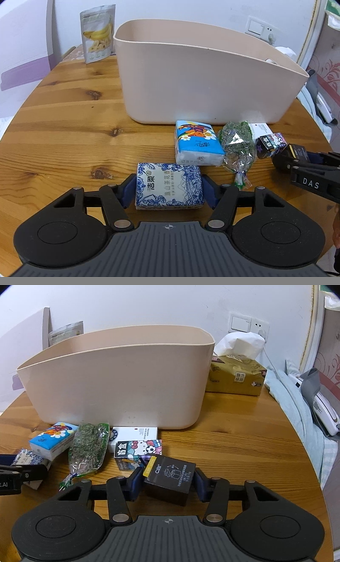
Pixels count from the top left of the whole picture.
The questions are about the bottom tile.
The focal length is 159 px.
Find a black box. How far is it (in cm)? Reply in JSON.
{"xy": [170, 481], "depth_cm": 11.7}
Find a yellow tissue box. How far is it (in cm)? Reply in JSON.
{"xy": [236, 376], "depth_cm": 26.0}
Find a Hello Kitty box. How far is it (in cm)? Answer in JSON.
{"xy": [138, 453], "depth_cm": 15.9}
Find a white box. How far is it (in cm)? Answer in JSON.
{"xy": [134, 436], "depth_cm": 18.5}
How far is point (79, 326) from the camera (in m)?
0.355
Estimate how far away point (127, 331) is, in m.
0.271
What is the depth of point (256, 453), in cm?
18.8
